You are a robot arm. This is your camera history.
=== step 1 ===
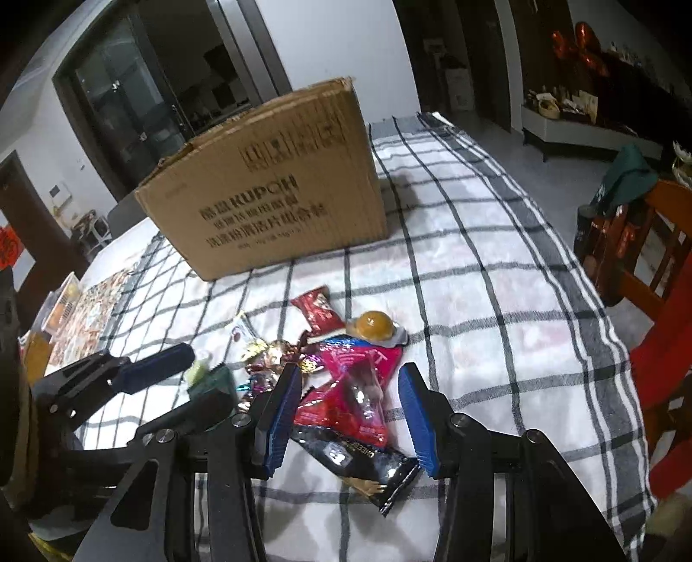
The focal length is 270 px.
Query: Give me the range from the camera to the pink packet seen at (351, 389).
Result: Approximately 14.5 cm.
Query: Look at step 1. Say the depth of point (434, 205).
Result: Approximately 27.1 cm.
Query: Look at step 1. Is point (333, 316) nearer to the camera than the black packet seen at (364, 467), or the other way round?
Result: The black packet seen at (364, 467).
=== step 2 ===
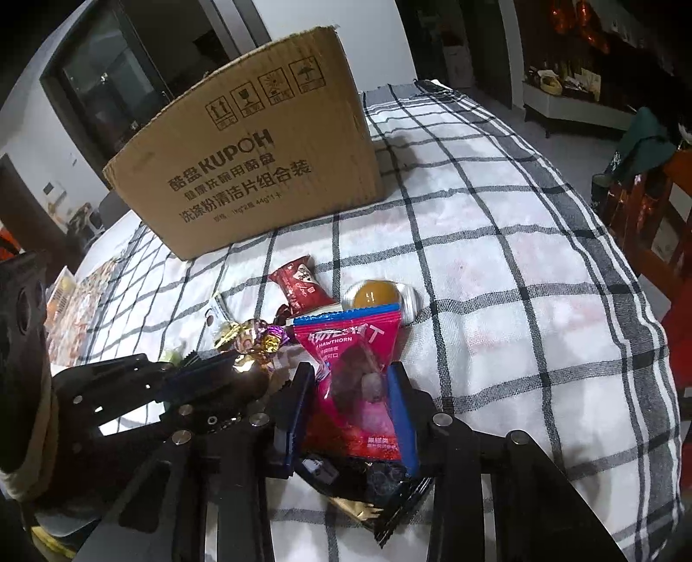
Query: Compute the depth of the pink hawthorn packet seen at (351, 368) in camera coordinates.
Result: Approximately 11.3 cm.
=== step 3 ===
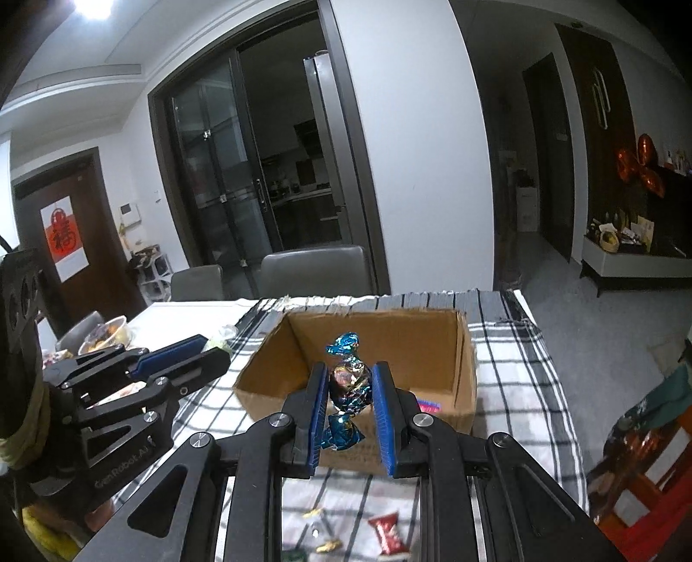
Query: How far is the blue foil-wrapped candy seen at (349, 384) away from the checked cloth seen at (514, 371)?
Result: Approximately 36.5 cm.
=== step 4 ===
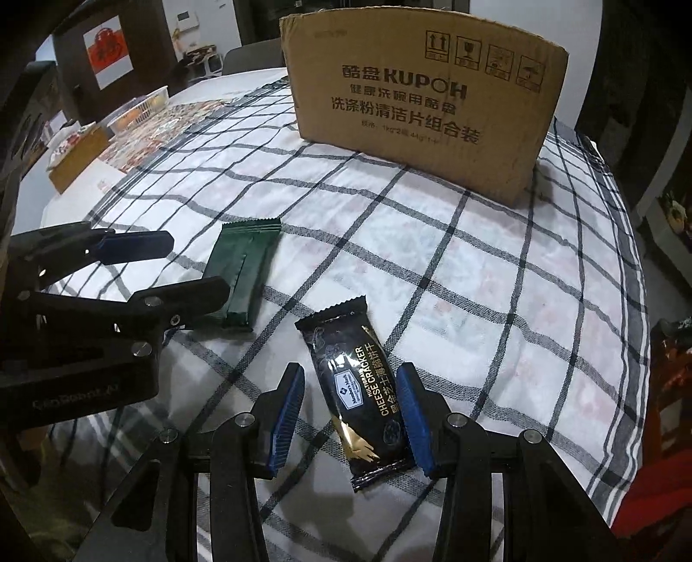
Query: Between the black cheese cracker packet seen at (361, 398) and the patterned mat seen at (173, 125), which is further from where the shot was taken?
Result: The patterned mat.
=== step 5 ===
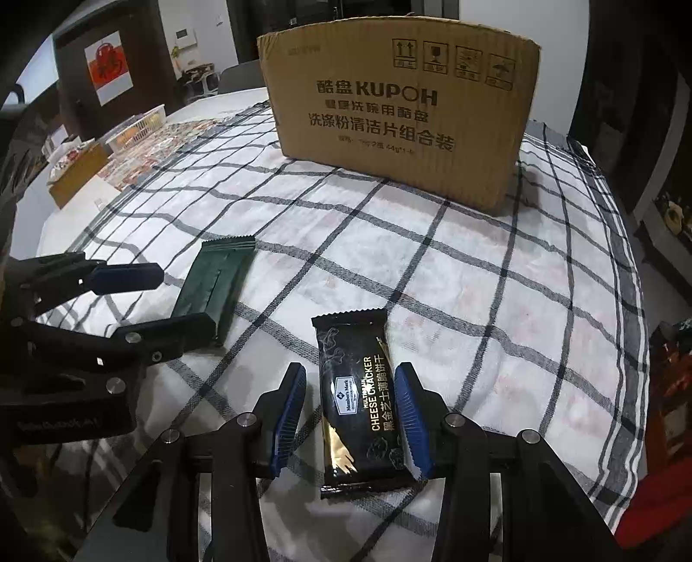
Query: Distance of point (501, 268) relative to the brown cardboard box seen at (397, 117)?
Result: Approximately 13.4 cm.
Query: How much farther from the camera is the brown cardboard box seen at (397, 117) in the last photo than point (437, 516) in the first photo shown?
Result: 5.7 cm.
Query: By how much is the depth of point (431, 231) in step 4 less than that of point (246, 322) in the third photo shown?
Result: 50.1 cm.
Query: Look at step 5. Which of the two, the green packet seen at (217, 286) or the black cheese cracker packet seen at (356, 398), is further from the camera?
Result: The green packet.
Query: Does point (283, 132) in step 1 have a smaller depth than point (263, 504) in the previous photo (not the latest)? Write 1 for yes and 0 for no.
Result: 0
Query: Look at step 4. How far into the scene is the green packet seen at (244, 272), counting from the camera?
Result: Approximately 15.8 cm.
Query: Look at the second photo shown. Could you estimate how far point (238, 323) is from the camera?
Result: Approximately 18.2 cm.
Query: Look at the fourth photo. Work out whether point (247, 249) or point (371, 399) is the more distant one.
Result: Point (247, 249).
